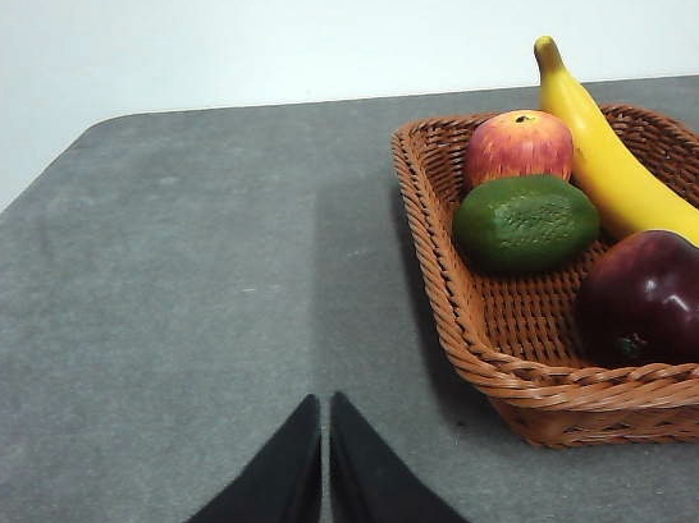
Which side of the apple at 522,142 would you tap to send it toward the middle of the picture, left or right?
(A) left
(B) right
B
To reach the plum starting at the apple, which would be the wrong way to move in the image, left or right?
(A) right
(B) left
B
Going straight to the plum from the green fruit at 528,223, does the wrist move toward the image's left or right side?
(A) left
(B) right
B
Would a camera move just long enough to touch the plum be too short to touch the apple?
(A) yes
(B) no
A
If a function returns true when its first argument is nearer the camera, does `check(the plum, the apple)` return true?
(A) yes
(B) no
A
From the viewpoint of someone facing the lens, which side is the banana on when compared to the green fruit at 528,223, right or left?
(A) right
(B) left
B
